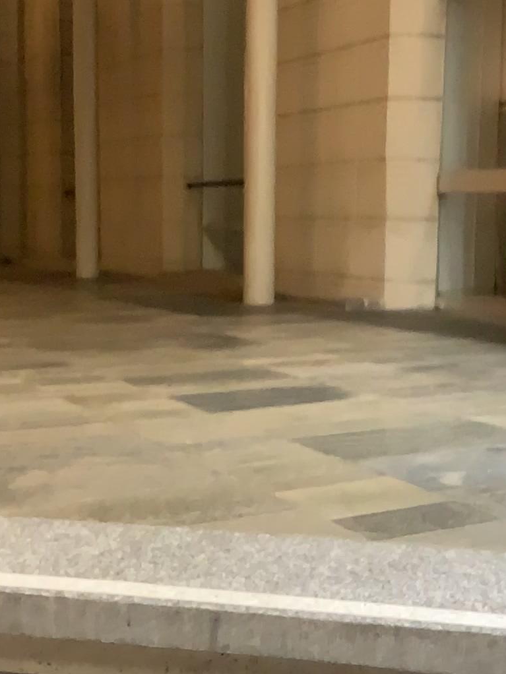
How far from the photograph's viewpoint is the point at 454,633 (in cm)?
147

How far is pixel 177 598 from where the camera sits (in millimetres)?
1573

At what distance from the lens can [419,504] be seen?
2.07m

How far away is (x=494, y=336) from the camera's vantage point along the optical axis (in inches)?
188

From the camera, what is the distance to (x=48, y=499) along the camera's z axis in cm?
209

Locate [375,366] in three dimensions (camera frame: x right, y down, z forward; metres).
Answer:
(0.45, 0.11, 3.89)

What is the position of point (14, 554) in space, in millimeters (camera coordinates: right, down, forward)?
(-391, 355, 1747)

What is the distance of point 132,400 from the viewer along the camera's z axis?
3177 mm

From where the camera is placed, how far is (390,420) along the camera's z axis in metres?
2.90

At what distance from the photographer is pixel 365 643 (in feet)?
4.92

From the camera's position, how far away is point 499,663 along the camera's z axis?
147 cm

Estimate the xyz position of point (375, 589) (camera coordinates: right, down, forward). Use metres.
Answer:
(0.18, 0.38, 1.60)
